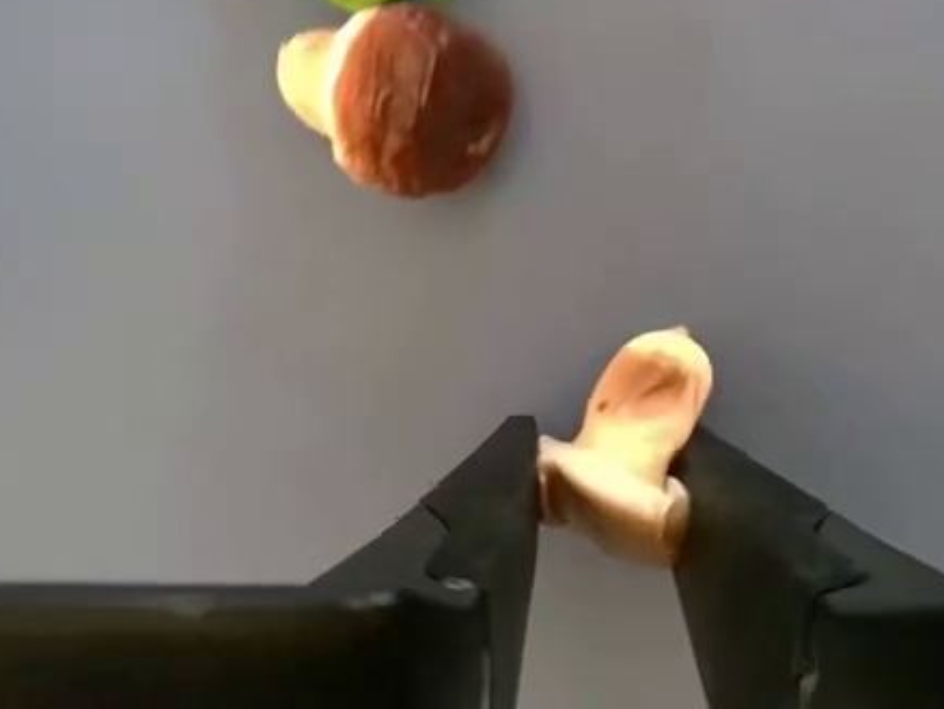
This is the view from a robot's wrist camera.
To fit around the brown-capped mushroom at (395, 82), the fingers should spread 25 millimetres.
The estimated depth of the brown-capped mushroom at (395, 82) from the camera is 89 millimetres.
